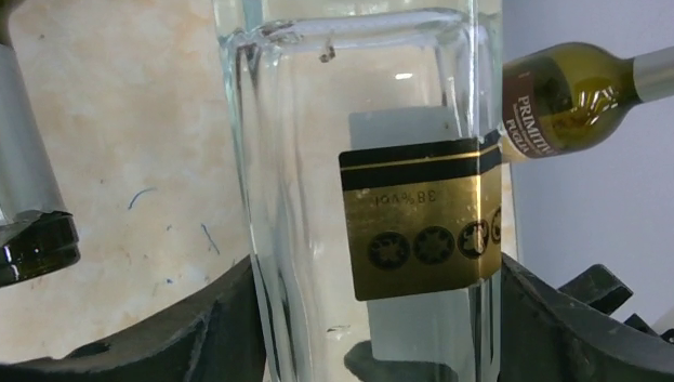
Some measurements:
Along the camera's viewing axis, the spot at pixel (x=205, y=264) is 34 cm out.
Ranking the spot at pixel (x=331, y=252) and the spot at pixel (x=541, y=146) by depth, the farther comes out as the spot at pixel (x=541, y=146).
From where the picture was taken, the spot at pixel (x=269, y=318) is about 11 cm away.
